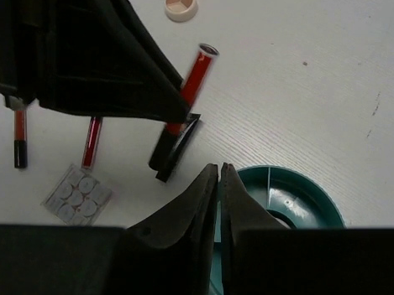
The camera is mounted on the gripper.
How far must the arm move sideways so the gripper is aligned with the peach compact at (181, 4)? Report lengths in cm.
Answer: 7.5 centimetres to the left
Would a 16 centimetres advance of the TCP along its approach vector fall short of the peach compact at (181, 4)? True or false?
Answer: True
